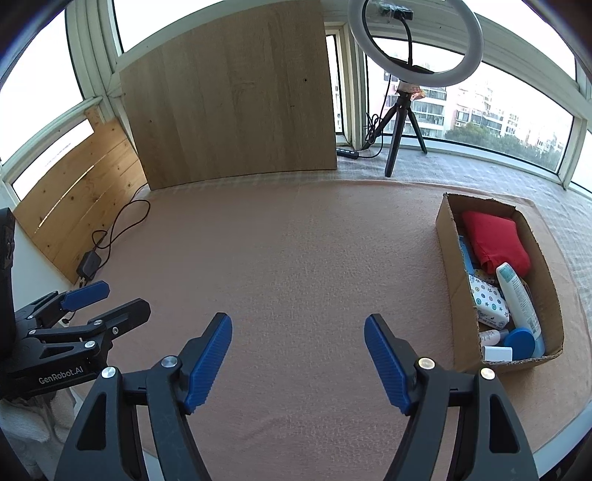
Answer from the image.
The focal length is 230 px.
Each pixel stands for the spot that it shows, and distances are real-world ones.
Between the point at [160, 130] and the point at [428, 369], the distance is 66.0 cm.
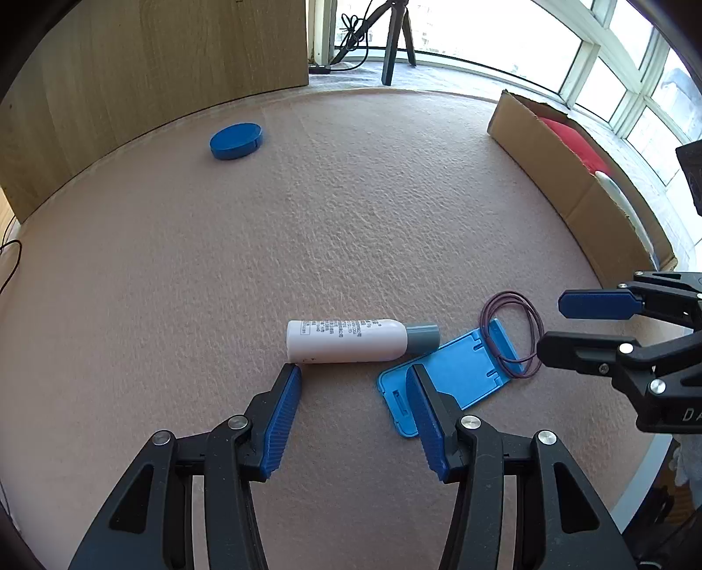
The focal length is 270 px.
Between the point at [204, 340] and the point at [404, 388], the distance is 10.5 cm.
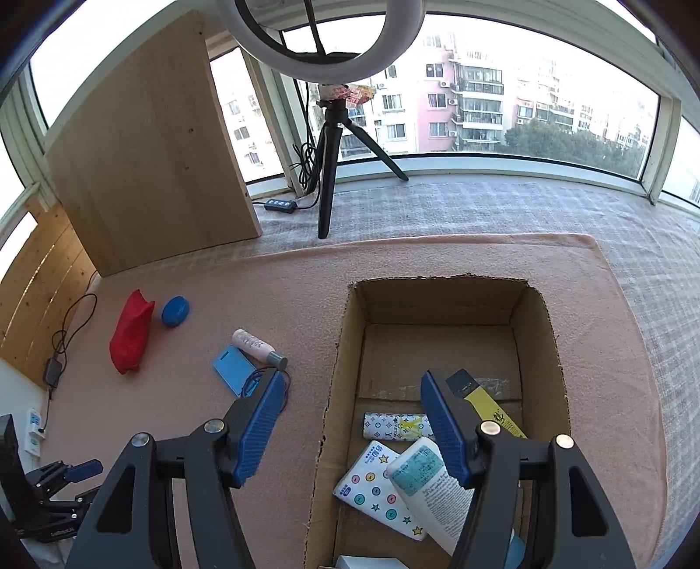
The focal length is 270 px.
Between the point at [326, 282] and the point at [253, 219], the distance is 17.4 cm.
